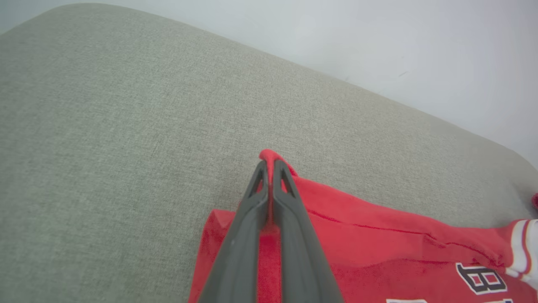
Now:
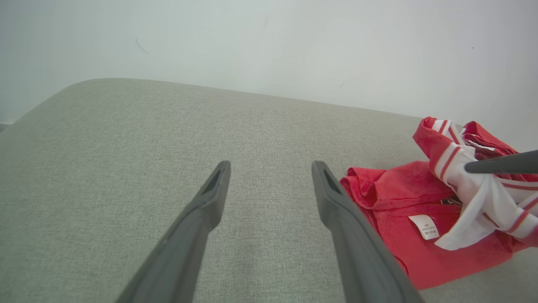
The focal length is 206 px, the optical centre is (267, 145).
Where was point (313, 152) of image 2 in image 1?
[381, 193]
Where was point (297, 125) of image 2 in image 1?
[361, 138]
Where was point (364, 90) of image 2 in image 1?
[429, 86]
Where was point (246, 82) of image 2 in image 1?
[288, 43]
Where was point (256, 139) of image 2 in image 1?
[306, 156]
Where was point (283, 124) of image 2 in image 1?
[342, 133]
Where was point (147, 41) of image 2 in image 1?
out of view
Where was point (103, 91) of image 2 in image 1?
[96, 28]
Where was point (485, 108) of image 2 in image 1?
out of view
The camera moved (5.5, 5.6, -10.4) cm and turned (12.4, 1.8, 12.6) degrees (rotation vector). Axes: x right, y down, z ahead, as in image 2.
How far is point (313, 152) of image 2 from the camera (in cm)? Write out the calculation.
In image 1: (381, 193)
Lens distortion: small
Without the rotation = (381, 193) rotated by (-12.4, -1.8, -12.6) degrees = (393, 214)
Disparity in x = 393 − 313 = 80 px
Pixels from centre = 393 − 267 = 126 px
Depth = (focal length × move right − pixels from centre × move ahead) ÷ disparity = (206 × 5.5 − 126 × (-10.4)) ÷ 80 = (1133 − (-1310.4)) ÷ 80 = 2443.4 ÷ 80 = 30.5 cm
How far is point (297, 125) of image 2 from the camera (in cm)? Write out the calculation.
In image 1: (361, 138)
Lens distortion: small
Without the rotation = (361, 138) rotated by (-12.4, -1.8, -12.6) degrees = (355, 163)
Disparity in x = 355 − 297 = 58 px
Pixels from centre = 355 − 267 = 88 px
Depth = (focal length × move right − pixels from centre × move ahead) ÷ disparity = (206 × 5.5 − 88 × (-10.4)) ÷ 58 = (1133 − (-915.2)) ÷ 58 = 2048.2 ÷ 58 = 35.3 cm
